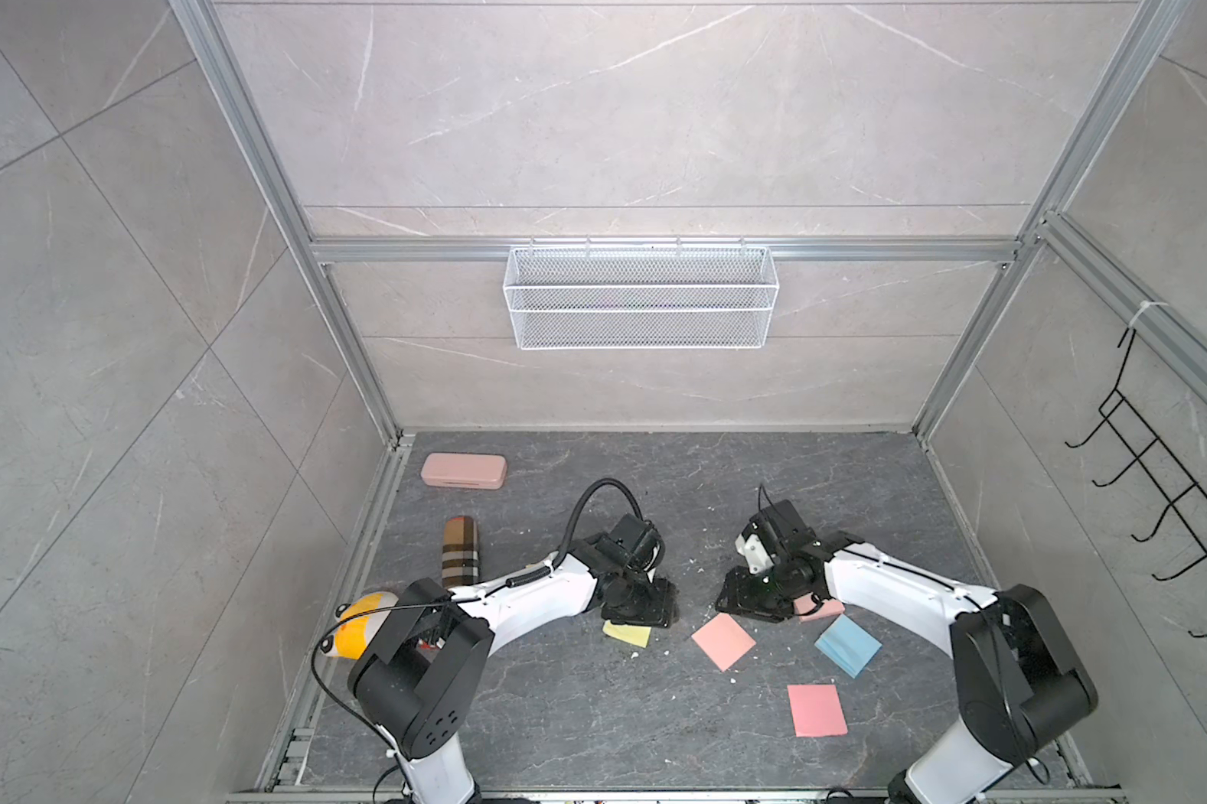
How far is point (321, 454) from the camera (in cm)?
100.2
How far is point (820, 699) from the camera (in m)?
0.867
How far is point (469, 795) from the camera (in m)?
0.651
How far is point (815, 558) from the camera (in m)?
0.660
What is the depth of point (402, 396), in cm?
120.6
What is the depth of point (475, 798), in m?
0.661
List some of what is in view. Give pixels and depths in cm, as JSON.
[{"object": "white wire mesh basket", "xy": [679, 304], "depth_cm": 90.2}, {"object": "pink eraser case", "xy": [485, 471], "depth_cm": 113.2}]
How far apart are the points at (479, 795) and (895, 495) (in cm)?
91.9
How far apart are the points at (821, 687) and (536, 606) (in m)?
0.547
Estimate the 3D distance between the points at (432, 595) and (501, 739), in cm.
43.6
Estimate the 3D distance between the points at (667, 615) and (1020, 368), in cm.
76.9
